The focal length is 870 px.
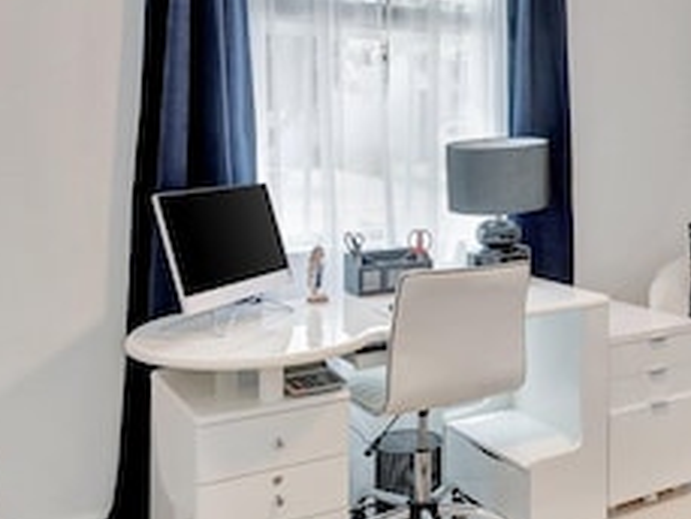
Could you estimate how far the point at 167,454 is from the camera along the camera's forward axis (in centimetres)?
265

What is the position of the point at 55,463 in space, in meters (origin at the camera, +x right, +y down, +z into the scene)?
(-0.82, 0.58, 2.92)

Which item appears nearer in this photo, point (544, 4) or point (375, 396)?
point (375, 396)

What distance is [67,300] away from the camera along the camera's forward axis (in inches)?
112

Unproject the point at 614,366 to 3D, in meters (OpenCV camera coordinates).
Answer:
(0.91, 0.36, 2.90)

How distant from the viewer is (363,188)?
3147 millimetres

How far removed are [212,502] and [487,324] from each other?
85 centimetres

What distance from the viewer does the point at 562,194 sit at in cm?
342

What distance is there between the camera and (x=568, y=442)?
291 cm

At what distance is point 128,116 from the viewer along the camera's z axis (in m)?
2.82

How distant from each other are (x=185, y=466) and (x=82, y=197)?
0.88 meters

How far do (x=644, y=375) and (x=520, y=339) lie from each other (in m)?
0.62

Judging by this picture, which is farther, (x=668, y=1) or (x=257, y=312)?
(x=668, y=1)

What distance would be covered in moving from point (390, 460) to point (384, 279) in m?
0.61

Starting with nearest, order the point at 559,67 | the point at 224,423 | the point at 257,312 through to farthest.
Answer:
the point at 224,423 < the point at 257,312 < the point at 559,67

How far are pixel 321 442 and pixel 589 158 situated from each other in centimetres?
180

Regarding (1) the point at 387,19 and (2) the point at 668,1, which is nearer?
(1) the point at 387,19

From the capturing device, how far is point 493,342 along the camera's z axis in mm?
2584

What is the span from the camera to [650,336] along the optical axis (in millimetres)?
2927

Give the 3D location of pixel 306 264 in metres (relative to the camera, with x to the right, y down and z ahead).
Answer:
(-0.11, 0.00, 3.10)

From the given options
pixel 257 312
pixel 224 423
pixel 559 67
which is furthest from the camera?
pixel 559 67

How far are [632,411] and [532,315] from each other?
1.75ft

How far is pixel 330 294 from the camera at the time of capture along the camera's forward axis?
10.1 ft
